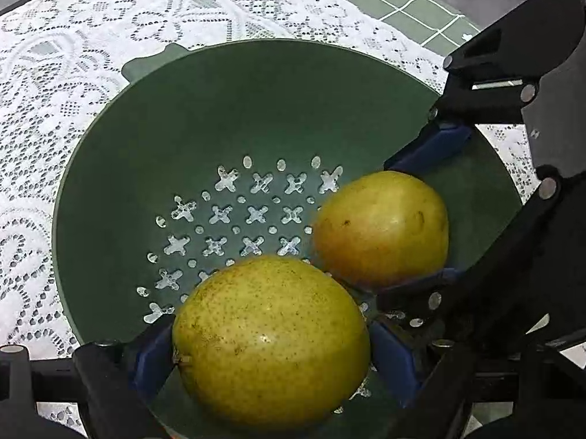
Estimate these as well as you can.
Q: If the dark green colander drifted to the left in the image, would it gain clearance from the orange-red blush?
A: yes
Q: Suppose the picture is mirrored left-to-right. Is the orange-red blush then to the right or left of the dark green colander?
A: left
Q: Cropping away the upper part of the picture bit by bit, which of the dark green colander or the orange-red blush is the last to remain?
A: the orange-red blush
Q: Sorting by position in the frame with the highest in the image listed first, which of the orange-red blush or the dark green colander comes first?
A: the dark green colander
